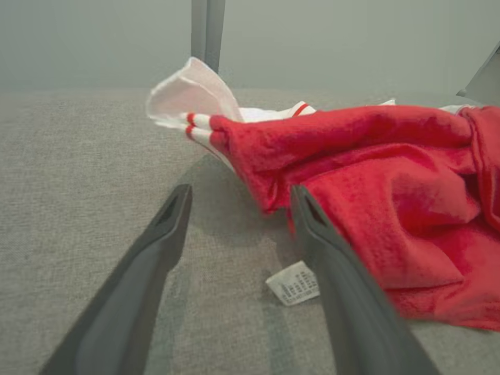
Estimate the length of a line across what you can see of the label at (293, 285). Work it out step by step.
Real span ~ 2.0 cm
Edge pixels: (285, 268), (302, 301)
Apparent span = sqrt((302 - 285)**2 + (301 - 268)**2) = 37 px
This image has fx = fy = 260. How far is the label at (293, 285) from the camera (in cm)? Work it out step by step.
Distance = focal length * real span / apparent span = 260 * 2.0 / 37 = 14.1 cm
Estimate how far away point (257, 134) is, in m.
0.120
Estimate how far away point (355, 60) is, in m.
0.700
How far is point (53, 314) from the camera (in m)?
0.117
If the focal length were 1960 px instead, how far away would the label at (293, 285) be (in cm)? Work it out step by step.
Distance = focal length * real span / apparent span = 1960 * 2.0 / 37 = 105.9 cm
